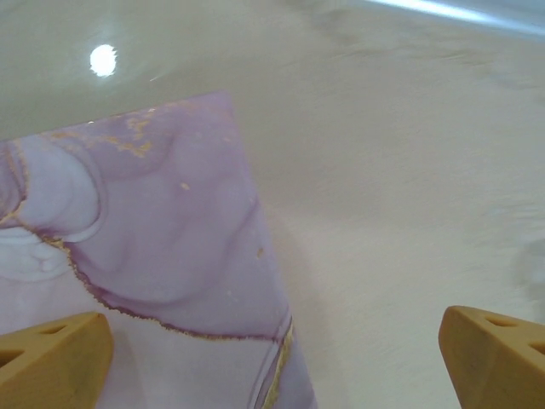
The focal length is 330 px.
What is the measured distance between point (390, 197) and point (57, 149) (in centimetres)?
15.4

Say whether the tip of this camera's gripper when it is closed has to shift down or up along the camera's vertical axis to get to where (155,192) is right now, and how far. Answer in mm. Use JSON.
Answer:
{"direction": "up", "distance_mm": 37}

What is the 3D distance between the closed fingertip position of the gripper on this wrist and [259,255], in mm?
23

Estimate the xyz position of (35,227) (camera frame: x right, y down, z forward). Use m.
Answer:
(-0.072, 0.008, 0.100)

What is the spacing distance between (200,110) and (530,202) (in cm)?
18.7

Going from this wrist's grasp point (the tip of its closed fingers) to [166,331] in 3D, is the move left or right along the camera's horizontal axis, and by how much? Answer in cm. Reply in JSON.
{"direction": "left", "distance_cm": 3.2}

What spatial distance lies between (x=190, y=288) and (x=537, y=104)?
227 mm

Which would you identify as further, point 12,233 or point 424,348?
point 424,348

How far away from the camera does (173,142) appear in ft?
0.367

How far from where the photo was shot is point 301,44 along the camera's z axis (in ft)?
0.649

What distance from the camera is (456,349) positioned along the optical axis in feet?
0.284

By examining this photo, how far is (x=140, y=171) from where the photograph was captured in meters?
0.108

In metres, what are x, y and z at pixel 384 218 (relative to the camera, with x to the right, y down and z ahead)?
(0.062, 0.009, 0.178)

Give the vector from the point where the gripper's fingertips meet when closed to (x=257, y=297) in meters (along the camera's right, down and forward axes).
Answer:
(-0.004, -0.004, 0.010)

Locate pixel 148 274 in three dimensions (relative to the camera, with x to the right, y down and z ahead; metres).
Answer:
(-0.037, 0.022, 0.102)

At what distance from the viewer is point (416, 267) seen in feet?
0.567

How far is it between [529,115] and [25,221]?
0.256 m

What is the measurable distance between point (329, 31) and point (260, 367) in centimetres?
18.8

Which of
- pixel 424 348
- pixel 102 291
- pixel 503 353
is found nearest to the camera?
pixel 503 353

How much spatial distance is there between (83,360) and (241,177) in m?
0.068

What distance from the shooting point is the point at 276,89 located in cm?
19.0

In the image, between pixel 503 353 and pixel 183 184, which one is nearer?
pixel 503 353

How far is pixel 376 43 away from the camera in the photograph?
20.1cm

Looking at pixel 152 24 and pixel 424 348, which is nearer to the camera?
pixel 424 348

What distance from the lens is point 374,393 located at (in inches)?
6.24

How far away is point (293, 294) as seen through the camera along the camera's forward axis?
0.166 meters

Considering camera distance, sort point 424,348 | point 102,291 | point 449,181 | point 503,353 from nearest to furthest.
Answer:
point 503,353
point 102,291
point 424,348
point 449,181
